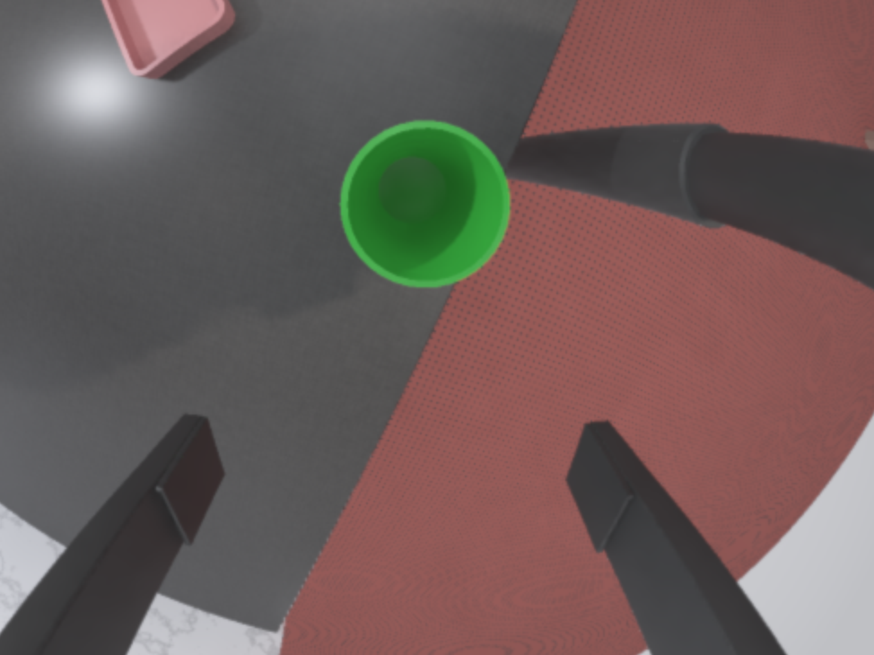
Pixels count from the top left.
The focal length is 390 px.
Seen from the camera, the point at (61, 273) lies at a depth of 273 mm.
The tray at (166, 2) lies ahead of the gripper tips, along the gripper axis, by 190 mm.
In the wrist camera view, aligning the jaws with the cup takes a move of 17 mm to the right and 42 mm up.
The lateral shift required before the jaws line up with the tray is 172 mm to the left.
